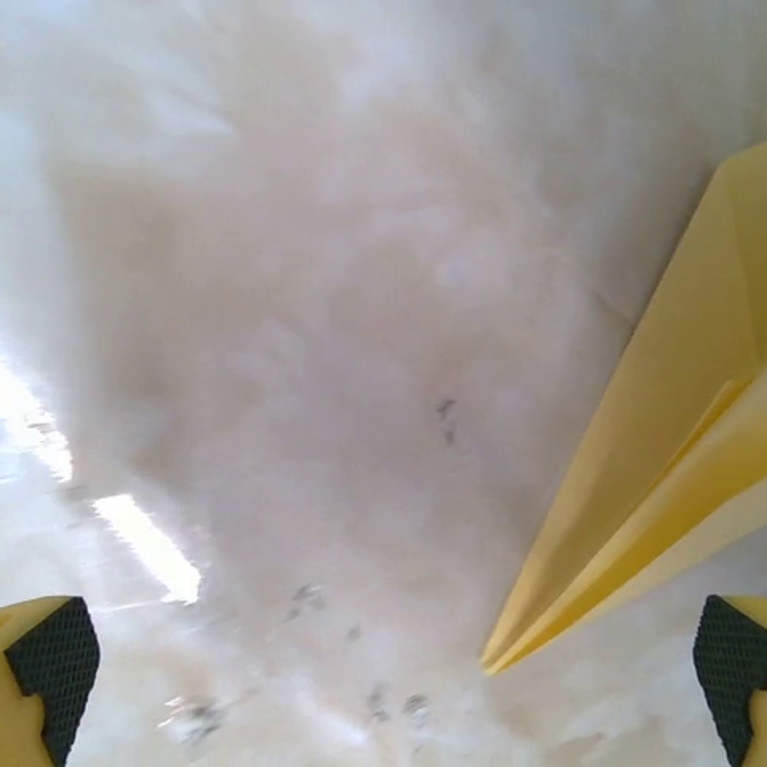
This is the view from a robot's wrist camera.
Q1. I need the approach-axis distance from the fingertips to the creased yellow paper sheet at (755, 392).
A1. 2.8 inches

Q2. Find the gripper displacement, left-right and up-down in the camera view, that aligns it with the creased yellow paper sheet.
A2. right by 3.5 inches, up by 0.1 inches

